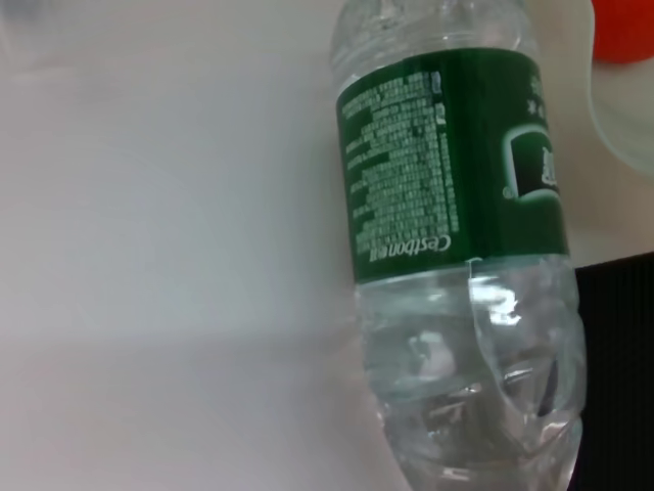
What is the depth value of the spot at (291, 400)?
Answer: Somewhere near 18.5 centimetres.
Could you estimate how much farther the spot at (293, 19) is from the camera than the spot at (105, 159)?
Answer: Just about 3.1 centimetres.
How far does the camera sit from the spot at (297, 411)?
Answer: Close to 18.5 centimetres.
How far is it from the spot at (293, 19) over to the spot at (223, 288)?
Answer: Roughly 9.5 centimetres.
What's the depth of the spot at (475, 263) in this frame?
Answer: Around 14.9 centimetres.
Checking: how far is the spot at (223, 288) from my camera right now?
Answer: Approximately 18.4 centimetres.
